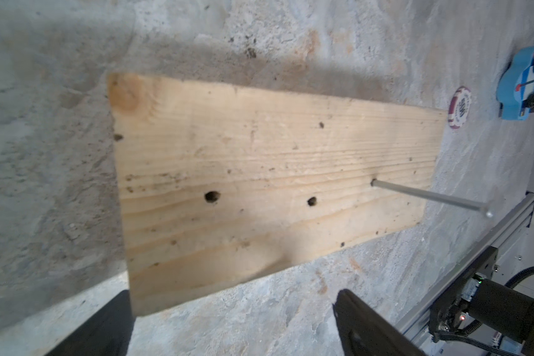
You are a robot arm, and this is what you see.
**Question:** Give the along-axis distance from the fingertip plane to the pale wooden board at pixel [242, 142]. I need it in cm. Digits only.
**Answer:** 1.3

